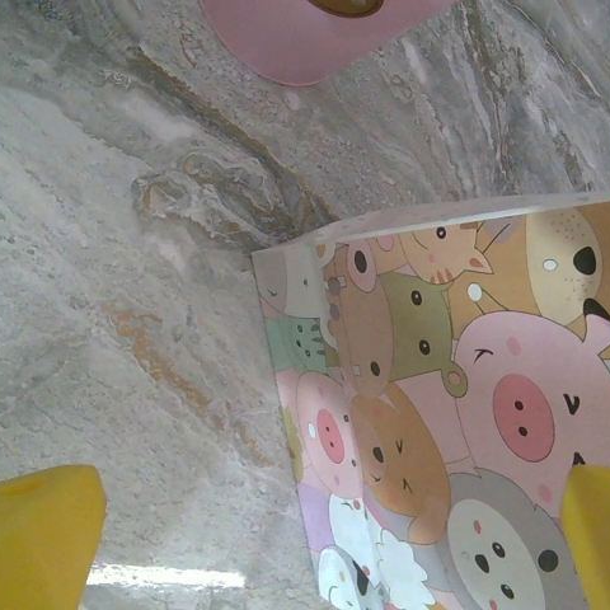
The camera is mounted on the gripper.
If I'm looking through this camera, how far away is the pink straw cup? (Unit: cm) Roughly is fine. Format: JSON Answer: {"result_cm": 24}
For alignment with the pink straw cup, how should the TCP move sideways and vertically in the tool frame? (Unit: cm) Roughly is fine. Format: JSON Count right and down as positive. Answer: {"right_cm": -2, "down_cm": -8}
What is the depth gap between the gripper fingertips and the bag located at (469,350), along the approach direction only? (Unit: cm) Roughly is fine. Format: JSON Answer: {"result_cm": 7}
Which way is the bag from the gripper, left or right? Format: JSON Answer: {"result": "right"}
